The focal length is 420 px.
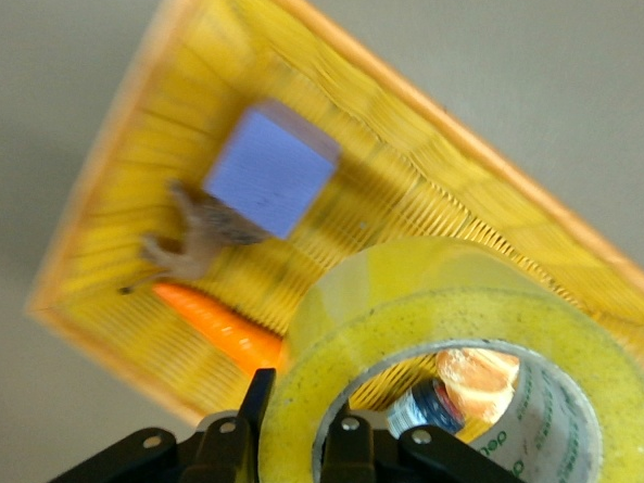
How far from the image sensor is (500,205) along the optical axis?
0.272 m

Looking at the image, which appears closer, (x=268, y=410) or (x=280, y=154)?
(x=268, y=410)

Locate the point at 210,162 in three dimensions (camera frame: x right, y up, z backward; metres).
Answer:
(-0.083, 0.059, -0.313)

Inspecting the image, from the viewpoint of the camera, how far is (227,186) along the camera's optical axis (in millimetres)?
260

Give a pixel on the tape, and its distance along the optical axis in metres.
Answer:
[456,300], 0.103 metres

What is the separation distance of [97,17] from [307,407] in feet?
1.040

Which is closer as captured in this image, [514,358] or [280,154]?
[280,154]

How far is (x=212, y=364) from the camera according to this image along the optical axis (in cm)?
34.2

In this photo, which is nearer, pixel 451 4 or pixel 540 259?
pixel 451 4

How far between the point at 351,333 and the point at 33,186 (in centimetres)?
34.3

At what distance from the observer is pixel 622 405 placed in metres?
0.109

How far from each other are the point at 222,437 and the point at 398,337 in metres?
0.054

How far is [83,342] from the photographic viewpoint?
0.994ft

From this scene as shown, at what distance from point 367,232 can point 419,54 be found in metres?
0.131

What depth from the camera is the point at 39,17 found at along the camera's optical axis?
0.991 ft

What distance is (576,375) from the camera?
108mm

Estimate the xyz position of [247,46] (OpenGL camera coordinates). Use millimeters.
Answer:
(-49, 129, -274)

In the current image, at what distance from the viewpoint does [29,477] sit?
1.409 feet
